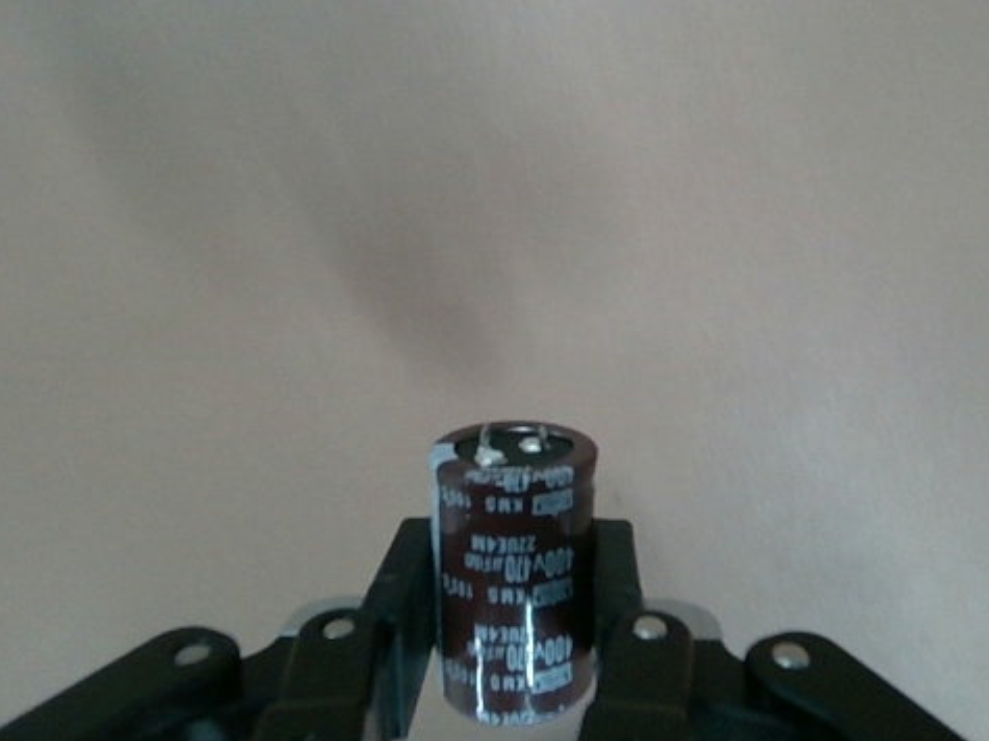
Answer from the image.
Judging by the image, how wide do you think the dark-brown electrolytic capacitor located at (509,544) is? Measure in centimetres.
approximately 2.7 centimetres
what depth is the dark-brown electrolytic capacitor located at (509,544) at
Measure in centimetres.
approximately 13.4 centimetres
